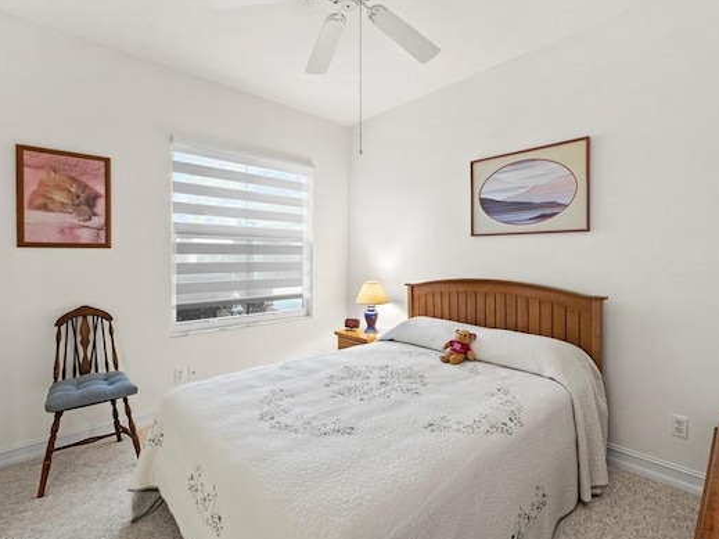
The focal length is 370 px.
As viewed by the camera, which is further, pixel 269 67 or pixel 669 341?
pixel 269 67

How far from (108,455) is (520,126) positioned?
3482mm

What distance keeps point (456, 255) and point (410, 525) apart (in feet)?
7.45

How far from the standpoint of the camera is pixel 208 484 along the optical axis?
1.36 meters

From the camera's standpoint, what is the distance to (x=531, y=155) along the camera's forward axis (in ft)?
8.31

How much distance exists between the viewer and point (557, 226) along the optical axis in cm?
242

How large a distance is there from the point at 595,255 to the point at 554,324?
496 mm

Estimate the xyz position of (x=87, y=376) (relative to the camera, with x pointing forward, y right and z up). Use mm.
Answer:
(2393, -1677, -660)

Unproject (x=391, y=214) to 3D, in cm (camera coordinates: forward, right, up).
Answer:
(356, 32, 53)

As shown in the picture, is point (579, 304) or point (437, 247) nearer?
point (579, 304)

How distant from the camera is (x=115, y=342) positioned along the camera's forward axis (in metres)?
2.68

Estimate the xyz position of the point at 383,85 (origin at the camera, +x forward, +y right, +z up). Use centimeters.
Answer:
(305, 20, 152)

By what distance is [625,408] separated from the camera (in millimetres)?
2148

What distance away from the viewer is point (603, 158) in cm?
221

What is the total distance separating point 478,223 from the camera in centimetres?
286

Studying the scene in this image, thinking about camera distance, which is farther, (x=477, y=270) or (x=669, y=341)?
(x=477, y=270)

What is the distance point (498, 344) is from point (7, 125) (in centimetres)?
322

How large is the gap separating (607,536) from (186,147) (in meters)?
3.50

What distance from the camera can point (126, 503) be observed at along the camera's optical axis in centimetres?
195

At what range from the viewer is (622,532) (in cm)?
164

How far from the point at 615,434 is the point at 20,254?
3.75m
